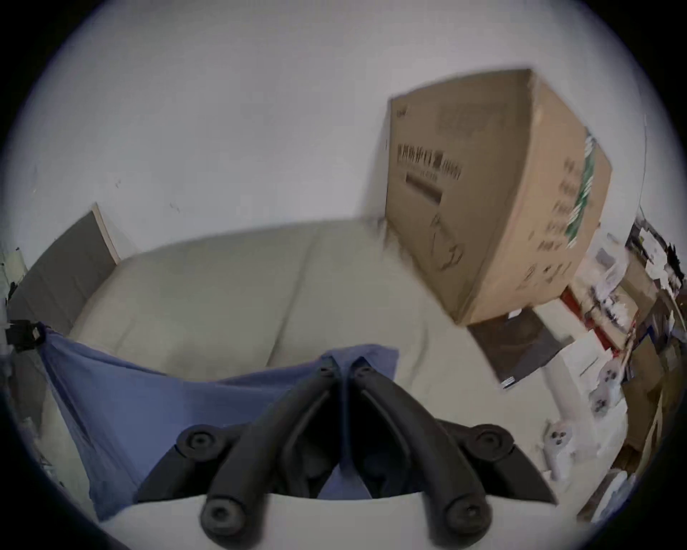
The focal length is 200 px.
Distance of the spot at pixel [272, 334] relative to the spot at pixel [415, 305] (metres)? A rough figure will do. roughly 0.32 m
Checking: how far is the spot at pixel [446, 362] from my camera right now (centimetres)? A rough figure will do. roughly 33 cm
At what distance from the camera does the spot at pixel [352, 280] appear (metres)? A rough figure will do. roughly 0.52 m
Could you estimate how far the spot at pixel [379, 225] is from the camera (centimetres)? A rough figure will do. roughly 79 cm
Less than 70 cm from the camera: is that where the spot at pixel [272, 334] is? yes
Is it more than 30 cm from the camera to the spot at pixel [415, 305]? yes
